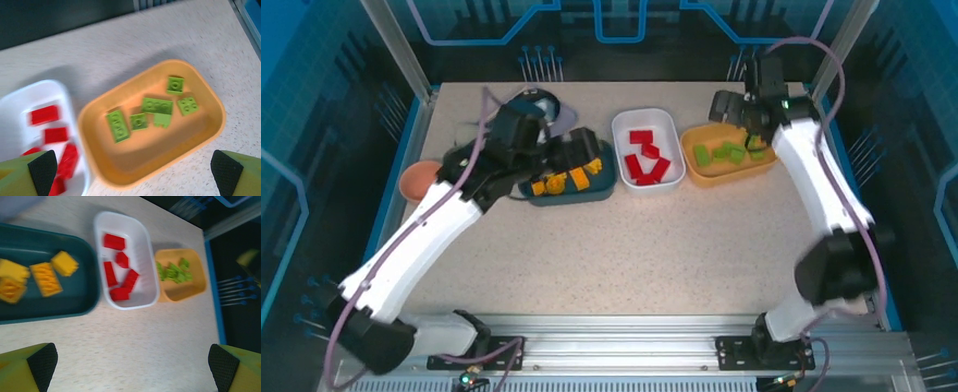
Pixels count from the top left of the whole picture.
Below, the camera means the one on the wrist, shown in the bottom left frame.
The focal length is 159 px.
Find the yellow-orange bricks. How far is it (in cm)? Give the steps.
Location: (46, 279)
Edge pixels: (39, 264), (53, 294)
Size in pixels = √((53 - 39)² + (294 - 264)²) = 33 px
Actual size ≈ 6.7 cm
Depth = focal length × actual size / size in pixels = 159 × 6.7 / 33 = 32.3 cm
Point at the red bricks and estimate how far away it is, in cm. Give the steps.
Location: (113, 241)
Edge pixels: (103, 239), (125, 244)
Size in pixels = √((125 - 103)² + (244 - 239)²) = 23 px
Actual size ≈ 6.3 cm
Depth = focal length × actual size / size in pixels = 159 × 6.3 / 23 = 43.6 cm
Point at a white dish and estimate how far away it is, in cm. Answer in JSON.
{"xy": [149, 257], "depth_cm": 44.6}
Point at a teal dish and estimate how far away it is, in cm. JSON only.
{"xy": [61, 298], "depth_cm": 34.6}
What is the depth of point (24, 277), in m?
0.293
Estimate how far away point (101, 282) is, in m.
0.347
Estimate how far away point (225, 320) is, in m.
0.714
